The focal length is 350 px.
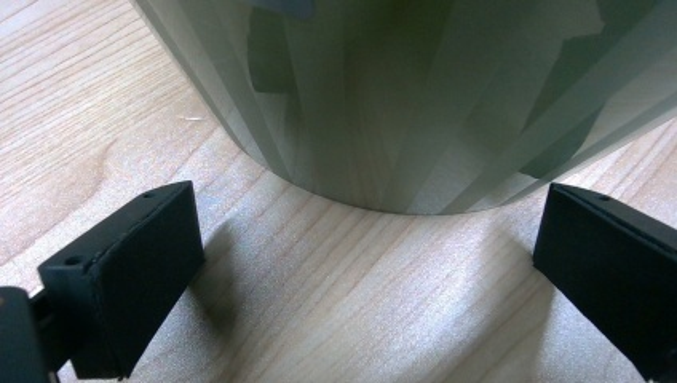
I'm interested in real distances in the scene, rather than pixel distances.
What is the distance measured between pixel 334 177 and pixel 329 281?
29 millimetres

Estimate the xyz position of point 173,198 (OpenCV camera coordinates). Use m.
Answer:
(-0.036, 0.002, 0.075)

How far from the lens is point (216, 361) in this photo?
0.086 m

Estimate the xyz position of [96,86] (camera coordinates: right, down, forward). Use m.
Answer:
(-0.085, -0.037, 0.121)

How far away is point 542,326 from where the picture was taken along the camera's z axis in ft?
0.291

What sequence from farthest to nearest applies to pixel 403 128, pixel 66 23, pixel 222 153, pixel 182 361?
pixel 66 23
pixel 222 153
pixel 182 361
pixel 403 128

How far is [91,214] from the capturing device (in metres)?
0.101

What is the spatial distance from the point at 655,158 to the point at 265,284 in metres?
0.126

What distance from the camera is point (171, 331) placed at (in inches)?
3.48

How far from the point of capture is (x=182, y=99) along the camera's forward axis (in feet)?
0.388

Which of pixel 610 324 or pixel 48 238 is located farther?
pixel 48 238

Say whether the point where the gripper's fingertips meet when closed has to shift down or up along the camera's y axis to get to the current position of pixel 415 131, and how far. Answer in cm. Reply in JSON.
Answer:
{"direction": "up", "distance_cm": 1.8}

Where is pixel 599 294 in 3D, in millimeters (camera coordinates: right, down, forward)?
(52, 21, 68)

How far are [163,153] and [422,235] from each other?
0.084m

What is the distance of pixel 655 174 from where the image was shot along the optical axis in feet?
0.349

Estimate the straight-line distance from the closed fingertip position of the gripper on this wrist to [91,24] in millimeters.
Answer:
129

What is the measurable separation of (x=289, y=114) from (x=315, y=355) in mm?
59

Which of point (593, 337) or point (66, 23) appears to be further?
point (66, 23)

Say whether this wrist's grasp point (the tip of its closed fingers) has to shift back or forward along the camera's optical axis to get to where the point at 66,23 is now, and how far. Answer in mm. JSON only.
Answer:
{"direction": "forward", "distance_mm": 20}

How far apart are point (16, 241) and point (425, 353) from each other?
11.7 cm

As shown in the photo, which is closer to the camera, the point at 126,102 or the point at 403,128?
the point at 403,128

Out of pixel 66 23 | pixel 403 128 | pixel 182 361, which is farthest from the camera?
pixel 66 23

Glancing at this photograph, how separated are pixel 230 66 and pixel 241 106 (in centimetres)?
1.3

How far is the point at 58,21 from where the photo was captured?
13.4 centimetres

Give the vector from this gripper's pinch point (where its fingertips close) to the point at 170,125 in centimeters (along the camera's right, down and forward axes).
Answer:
(-6.5, -2.9, 0.0)

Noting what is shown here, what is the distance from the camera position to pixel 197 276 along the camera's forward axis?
9.4 cm

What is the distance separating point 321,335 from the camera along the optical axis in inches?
3.46
